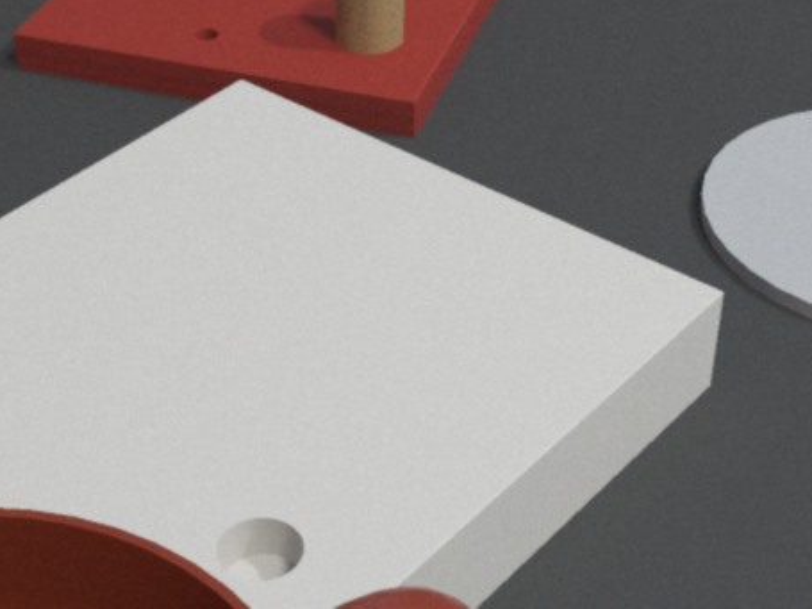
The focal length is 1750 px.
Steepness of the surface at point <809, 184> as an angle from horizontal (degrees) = 0
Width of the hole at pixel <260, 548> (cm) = 1.5
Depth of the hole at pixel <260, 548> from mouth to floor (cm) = 0.9
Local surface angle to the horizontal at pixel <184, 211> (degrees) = 0
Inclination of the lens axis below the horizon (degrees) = 38
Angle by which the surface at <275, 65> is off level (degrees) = 0
